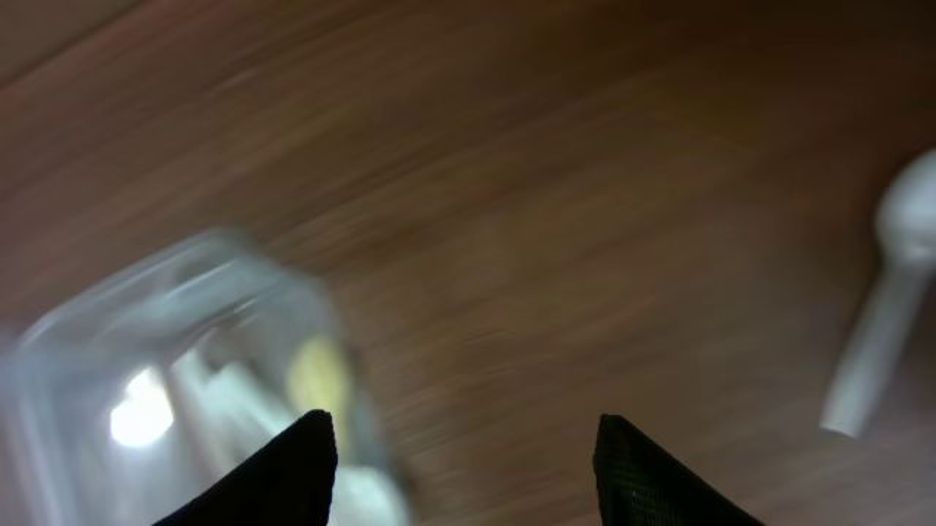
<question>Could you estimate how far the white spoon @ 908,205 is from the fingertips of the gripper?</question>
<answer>32.0 cm</answer>
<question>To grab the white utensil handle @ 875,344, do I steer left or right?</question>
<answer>Right</answer>
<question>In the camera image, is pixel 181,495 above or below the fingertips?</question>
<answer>Below</answer>
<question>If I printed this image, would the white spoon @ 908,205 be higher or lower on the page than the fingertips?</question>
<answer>Higher</answer>
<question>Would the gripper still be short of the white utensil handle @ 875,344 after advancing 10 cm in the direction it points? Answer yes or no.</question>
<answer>Yes</answer>
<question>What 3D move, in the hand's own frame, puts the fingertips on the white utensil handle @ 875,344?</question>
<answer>Right: 23.3 cm, then down: 8.2 cm, then forward: 15.3 cm</answer>
